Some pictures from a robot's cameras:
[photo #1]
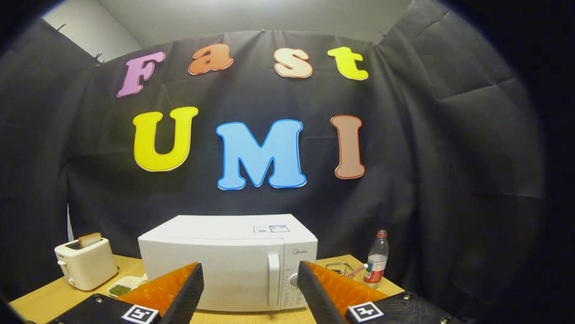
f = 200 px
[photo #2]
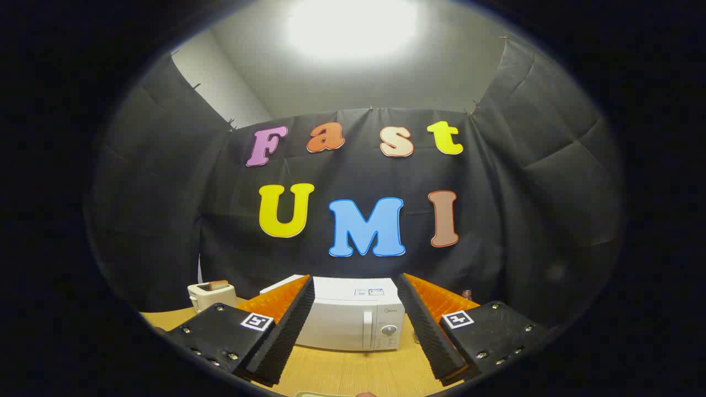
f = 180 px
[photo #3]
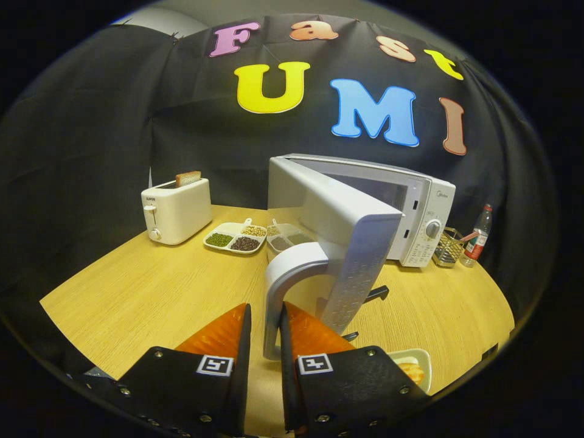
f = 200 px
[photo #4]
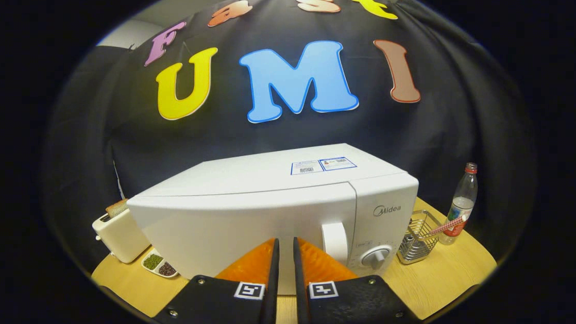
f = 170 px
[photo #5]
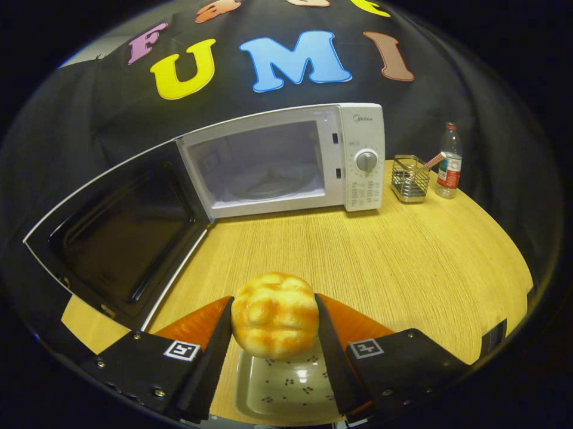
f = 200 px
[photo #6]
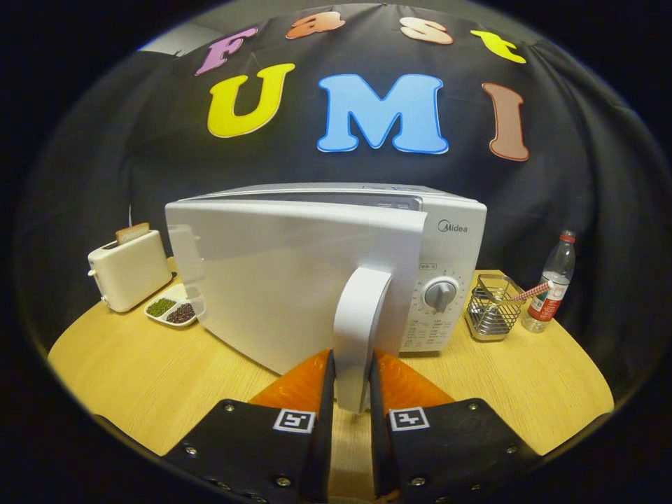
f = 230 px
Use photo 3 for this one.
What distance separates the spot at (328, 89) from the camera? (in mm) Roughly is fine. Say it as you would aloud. five hundred ninety-two millimetres
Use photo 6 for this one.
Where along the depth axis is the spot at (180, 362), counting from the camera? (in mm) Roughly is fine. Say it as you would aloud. two hundred forty-four millimetres
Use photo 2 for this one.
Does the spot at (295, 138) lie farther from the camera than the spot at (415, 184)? yep
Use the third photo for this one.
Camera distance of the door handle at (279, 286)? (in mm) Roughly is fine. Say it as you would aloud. one hundred twelve millimetres
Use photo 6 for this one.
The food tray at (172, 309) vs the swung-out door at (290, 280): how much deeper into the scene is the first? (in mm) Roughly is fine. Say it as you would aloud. two hundred thirty-six millimetres
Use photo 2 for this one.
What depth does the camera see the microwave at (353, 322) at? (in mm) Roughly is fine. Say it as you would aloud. three hundred sixty-four millimetres
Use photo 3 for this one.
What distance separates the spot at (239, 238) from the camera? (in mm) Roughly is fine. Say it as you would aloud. five hundred twenty-two millimetres
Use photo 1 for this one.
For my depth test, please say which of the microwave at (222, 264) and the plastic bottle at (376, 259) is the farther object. the plastic bottle
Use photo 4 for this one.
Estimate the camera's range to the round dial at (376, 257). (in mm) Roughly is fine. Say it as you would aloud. one hundred thirty-six millimetres
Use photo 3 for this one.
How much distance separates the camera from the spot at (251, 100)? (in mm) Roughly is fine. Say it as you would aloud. six hundred fifty-four millimetres
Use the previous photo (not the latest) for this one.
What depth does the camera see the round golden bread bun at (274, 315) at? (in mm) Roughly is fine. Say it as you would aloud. one hundred millimetres
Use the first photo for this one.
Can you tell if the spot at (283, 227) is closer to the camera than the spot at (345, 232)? yep
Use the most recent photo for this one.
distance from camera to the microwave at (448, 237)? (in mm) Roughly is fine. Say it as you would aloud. two hundred four millimetres
